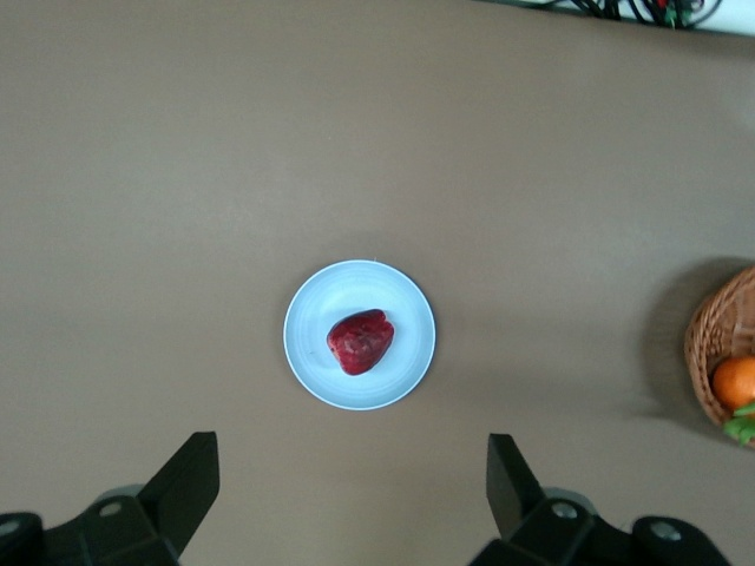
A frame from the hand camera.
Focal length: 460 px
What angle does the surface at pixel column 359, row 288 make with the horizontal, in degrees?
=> 7°.
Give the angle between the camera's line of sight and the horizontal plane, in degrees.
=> 87°.
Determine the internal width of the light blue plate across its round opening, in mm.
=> 185 mm.
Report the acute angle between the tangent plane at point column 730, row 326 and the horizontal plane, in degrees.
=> 14°.
